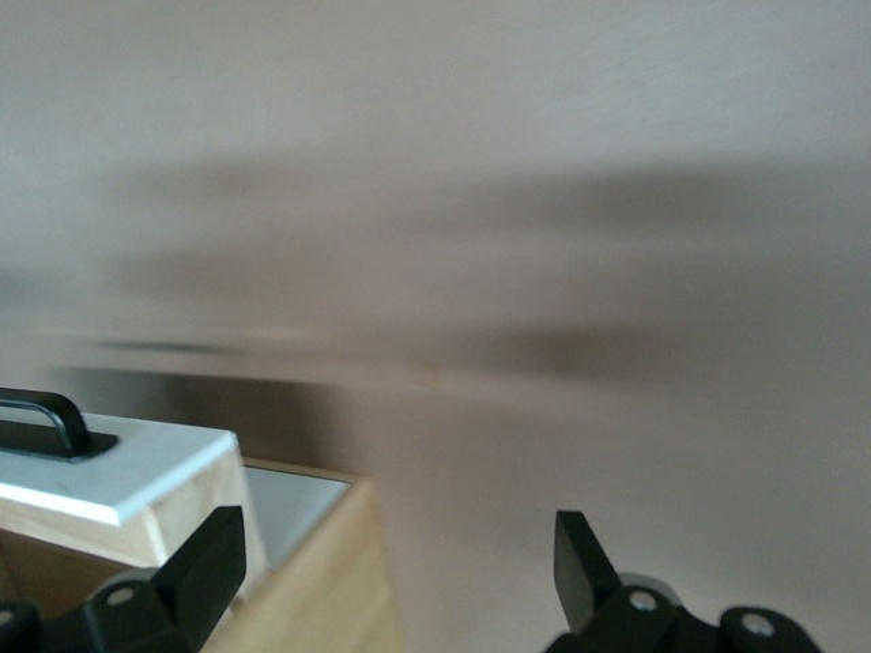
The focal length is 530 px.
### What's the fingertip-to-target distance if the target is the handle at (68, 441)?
22.6 centimeters

